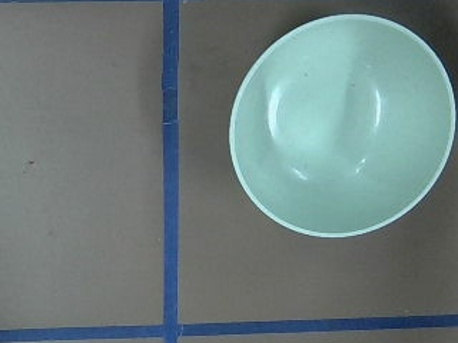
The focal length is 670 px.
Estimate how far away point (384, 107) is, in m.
0.43
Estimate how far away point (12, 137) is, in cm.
44.0
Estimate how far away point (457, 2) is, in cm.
43.0
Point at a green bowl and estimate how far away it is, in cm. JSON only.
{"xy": [342, 119], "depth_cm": 44.5}
